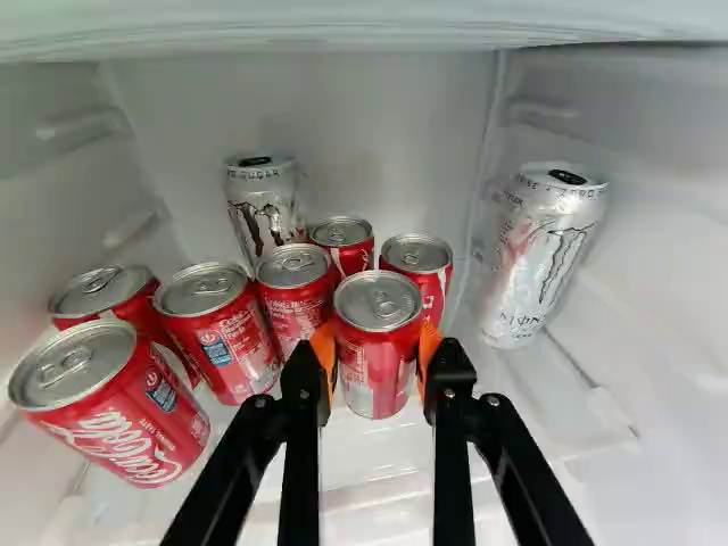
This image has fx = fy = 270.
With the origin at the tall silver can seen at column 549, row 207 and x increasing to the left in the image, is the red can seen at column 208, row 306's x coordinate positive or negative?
positive
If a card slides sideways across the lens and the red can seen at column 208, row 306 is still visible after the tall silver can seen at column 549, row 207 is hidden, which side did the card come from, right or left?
right
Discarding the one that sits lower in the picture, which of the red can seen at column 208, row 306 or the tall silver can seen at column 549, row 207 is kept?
the tall silver can
